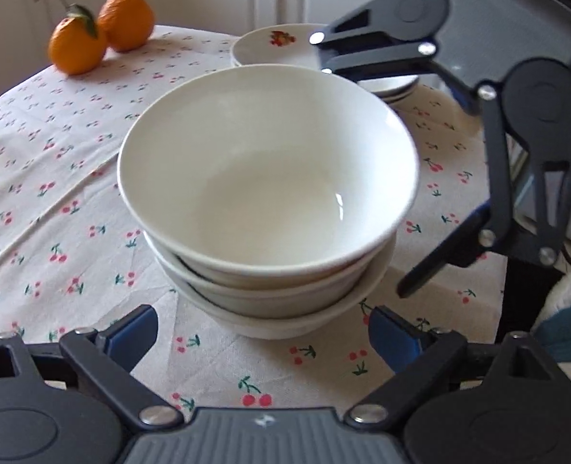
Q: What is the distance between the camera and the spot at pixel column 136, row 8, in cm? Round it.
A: The distance between the lens and the spot at pixel column 136, row 8 is 39 centimeters.
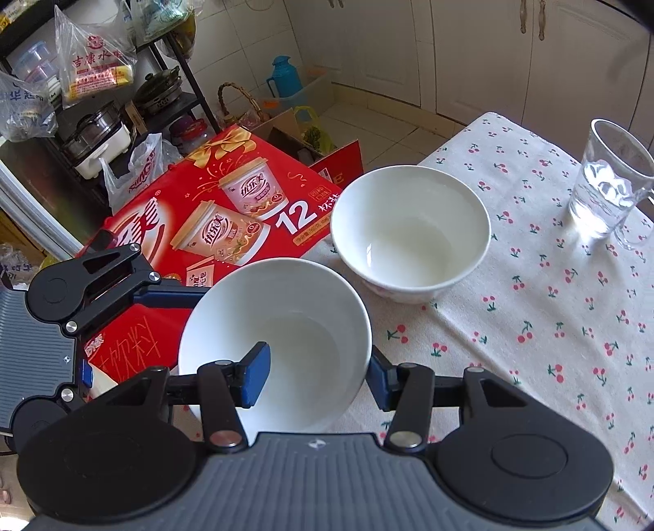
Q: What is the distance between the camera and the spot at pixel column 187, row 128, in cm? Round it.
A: The distance between the lens and the spot at pixel column 187, row 128 is 110 centimeters.
